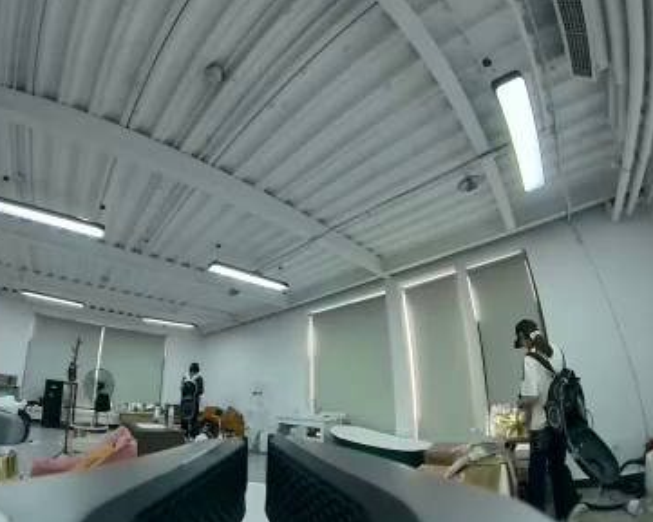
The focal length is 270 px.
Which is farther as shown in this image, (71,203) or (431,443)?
(431,443)

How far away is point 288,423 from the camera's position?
3659 mm

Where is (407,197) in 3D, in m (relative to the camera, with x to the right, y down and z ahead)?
(0.764, -0.590, 2.612)

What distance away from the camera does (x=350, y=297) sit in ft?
14.662

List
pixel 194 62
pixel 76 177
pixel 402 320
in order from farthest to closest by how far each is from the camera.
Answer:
pixel 402 320 → pixel 76 177 → pixel 194 62

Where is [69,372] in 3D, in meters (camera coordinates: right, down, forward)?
(-3.298, 1.425, 2.354)

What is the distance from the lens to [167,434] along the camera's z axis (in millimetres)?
1900

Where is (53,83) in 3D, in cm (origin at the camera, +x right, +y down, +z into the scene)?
(-165.3, -127.4, 107.6)

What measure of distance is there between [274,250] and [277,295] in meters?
1.541

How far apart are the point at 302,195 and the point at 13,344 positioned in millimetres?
6382

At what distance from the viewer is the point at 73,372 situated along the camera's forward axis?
2.397 metres

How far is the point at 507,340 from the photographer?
9.713 ft

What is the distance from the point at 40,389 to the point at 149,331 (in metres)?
2.821

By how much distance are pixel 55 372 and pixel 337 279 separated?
6.122 meters

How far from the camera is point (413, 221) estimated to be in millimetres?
3151

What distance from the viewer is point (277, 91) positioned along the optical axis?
163.2cm

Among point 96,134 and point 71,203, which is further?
point 71,203

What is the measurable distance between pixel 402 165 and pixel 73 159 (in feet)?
9.172

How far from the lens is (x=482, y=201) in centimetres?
287.0

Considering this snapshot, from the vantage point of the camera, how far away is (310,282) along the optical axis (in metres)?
4.502

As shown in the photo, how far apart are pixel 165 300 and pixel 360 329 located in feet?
12.234

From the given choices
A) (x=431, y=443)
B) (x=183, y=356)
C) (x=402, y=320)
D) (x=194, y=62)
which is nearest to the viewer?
(x=194, y=62)

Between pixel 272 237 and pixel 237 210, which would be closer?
pixel 237 210
